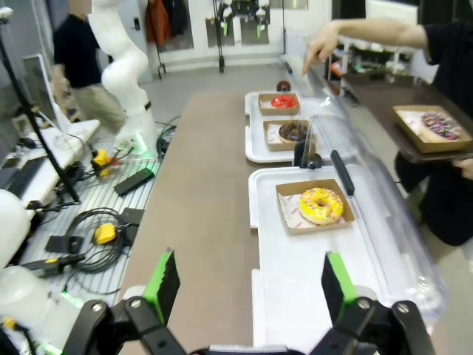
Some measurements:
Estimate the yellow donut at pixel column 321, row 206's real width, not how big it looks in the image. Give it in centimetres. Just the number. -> 9.3
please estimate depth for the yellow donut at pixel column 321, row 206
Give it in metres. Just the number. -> 0.541
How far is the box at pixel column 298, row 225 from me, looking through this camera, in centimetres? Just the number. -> 53.1
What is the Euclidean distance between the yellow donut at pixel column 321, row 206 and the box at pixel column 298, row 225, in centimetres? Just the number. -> 6.4
